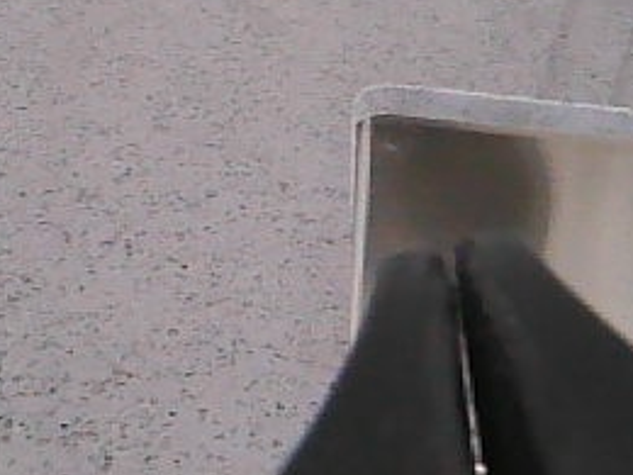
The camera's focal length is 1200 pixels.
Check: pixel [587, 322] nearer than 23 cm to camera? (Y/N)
Y

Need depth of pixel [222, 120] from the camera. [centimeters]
Depth: 46.6 cm.

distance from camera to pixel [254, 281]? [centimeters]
Maybe 38.8 cm.

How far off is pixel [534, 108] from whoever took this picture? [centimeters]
Somewhere near 50.5 cm.

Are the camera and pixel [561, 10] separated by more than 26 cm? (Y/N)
Y

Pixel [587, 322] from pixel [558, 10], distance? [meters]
0.508 m or so.

